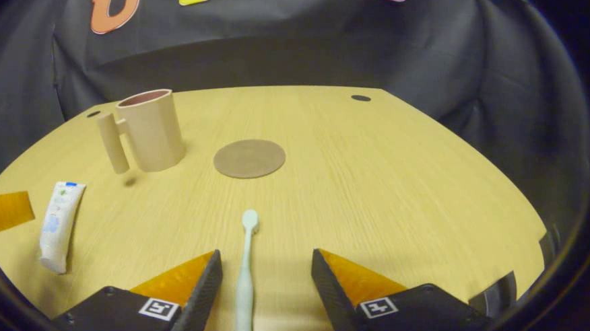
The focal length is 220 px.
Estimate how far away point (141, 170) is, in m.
0.25
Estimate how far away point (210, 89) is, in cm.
62.2
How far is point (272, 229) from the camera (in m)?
0.17
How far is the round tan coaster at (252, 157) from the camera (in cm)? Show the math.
Actual size ≈ 9.1 cm
Edges: (213, 158), (285, 158)
Apparent size = 285 − 213 = 72 px
Distance from the camera = focal length × actual size / apparent size = 220 × 9.1 / 72 = 27.8 cm
